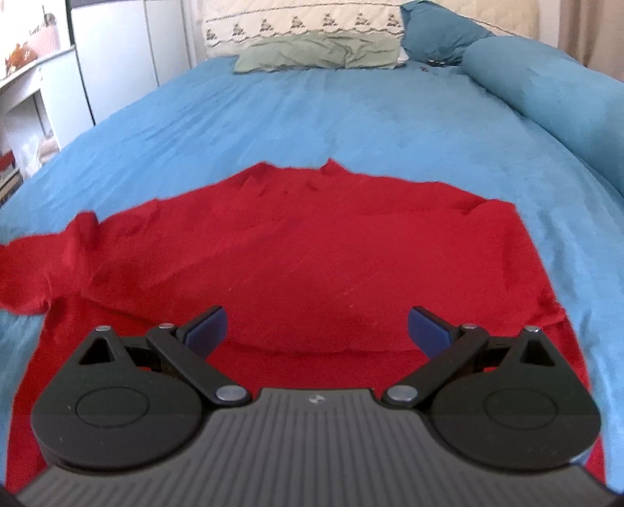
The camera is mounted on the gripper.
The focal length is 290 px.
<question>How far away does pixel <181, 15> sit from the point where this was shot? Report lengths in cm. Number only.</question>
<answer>112.0</answer>
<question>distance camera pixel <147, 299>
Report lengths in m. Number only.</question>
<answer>0.224</answer>
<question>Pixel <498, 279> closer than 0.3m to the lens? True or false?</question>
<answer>True</answer>
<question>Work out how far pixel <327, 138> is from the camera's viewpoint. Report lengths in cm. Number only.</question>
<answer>43.8</answer>
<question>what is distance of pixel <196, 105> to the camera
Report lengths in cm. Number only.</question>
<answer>64.5</answer>
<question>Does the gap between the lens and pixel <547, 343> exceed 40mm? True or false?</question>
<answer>True</answer>
